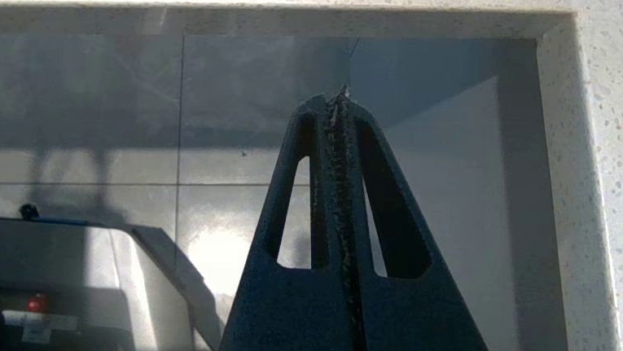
Pixel 481,153 vs pixel 269,82: is the first one farther from the camera? Answer yes or no. -> no
Which is closer to where the photo was taken from, pixel 142,24 or pixel 214,212? -> pixel 142,24
Is pixel 265,59 out past 30in from the camera? Answer yes or no. -> yes
I want to know how far pixel 213,72 is from the camera. -> 43.1in
